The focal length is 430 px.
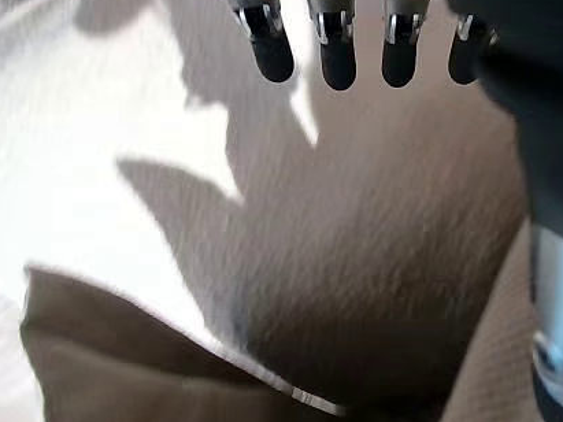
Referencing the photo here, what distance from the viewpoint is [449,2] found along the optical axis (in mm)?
70

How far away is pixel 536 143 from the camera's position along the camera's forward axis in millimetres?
70

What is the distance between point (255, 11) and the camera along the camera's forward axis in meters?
0.145

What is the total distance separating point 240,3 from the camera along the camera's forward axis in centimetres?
13.9

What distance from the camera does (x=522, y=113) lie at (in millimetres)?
68

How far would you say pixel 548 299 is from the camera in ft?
0.305
